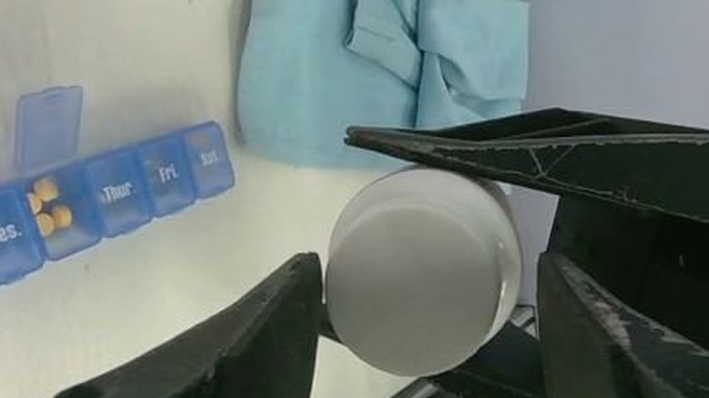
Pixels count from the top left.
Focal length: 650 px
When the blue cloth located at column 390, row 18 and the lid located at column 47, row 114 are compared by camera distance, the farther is the blue cloth.
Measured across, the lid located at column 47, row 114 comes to 1.0 in.
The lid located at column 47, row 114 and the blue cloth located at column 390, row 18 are 11.9 in apart.
